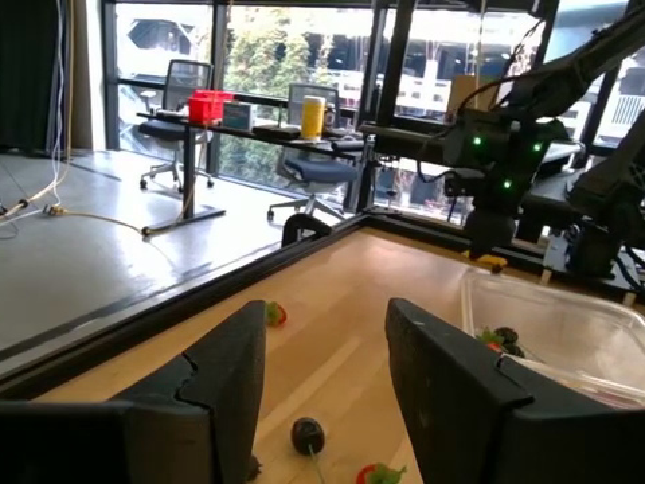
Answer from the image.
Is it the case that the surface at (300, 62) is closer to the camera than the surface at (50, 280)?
Nope.
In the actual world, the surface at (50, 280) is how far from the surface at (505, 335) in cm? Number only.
214
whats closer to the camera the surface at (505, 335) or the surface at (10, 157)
surface at (505, 335)
